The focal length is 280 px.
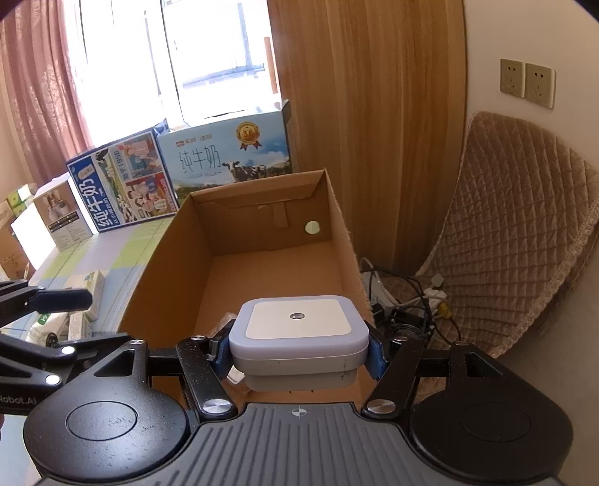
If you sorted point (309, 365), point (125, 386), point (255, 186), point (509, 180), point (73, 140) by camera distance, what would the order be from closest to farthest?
point (125, 386) < point (309, 365) < point (255, 186) < point (509, 180) < point (73, 140)

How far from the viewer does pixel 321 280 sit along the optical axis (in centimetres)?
40.0

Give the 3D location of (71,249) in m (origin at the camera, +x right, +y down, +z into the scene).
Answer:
(-0.638, -0.027, 0.594)

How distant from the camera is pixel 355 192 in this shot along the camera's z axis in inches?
29.31

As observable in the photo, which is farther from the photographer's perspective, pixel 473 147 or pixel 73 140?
pixel 73 140

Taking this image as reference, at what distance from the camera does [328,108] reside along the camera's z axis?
0.593 metres

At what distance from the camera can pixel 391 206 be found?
78.3 cm

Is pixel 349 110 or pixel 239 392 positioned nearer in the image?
pixel 239 392

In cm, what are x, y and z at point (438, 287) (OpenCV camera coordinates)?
(40.3, 8.3, 74.2)

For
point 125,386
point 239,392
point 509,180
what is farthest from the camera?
point 509,180

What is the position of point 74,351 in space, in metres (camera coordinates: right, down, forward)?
(-0.116, 0.048, 0.105)

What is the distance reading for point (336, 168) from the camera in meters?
0.696

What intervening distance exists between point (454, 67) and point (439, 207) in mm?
436

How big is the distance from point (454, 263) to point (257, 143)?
1.919 feet

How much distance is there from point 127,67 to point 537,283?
253.9 centimetres

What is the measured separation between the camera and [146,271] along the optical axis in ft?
0.875

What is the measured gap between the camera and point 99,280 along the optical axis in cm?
44.9

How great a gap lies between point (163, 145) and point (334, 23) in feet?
1.530

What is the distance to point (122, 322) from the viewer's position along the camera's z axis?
0.692ft

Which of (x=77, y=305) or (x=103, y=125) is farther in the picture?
(x=103, y=125)

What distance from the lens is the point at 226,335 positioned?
11.1 centimetres

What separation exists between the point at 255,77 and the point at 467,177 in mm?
2691

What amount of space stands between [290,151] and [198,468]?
54.6 cm
